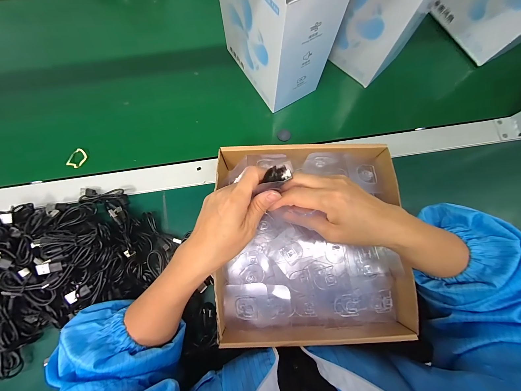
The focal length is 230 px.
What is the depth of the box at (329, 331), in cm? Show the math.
Endpoints: (214, 276), (413, 277)
Physical size ≈ 26.5 cm
Apparent size = √((413 - 214)² + (277 - 276)²) = 199 px
Depth = focal length × physical size / apparent size = 230 × 26.5 / 199 = 30.6 cm
